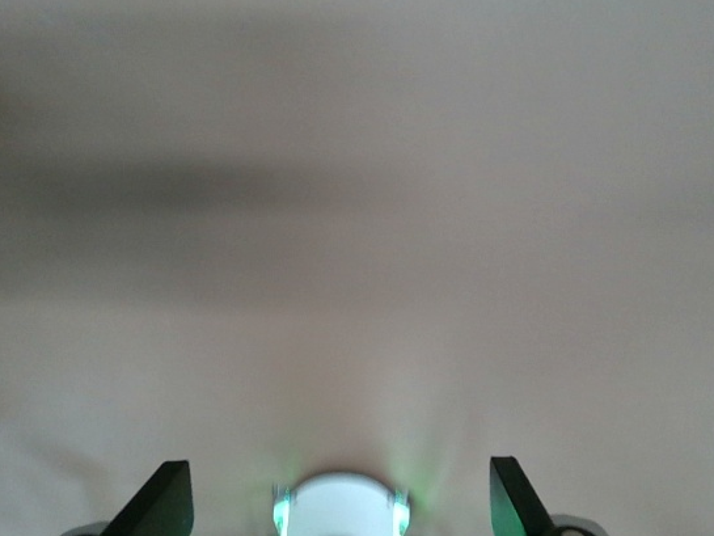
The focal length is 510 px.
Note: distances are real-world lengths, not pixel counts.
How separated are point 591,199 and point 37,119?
49.4 centimetres

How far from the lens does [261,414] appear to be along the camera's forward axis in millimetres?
617

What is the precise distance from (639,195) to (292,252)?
0.330m

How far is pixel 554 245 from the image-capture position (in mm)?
486

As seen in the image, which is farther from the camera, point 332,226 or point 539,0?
point 332,226

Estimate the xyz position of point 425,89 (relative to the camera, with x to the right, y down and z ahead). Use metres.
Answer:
(0.056, -0.147, 0.419)

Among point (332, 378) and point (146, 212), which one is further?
point (332, 378)

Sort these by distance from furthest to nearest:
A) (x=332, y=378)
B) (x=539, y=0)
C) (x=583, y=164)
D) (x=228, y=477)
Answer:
(x=228, y=477) → (x=332, y=378) → (x=583, y=164) → (x=539, y=0)

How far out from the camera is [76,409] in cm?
62.0

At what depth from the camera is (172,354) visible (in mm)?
571

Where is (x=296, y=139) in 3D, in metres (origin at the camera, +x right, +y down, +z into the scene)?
(-0.052, -0.111, 0.443)

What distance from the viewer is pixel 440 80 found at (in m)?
0.414

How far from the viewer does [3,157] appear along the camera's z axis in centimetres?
46.1

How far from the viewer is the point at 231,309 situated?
0.538m

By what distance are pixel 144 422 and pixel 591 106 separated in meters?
0.601

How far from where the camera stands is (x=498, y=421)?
61.0 centimetres

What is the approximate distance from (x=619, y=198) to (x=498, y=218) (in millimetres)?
111

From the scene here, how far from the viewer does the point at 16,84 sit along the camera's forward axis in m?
0.428

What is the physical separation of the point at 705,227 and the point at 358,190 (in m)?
0.334

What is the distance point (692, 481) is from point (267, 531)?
602 mm

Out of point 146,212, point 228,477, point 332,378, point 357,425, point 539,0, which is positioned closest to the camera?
point 539,0

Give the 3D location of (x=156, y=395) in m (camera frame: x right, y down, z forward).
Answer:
(-0.237, 0.151, 0.604)

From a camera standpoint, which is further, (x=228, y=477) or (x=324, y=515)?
(x=228, y=477)
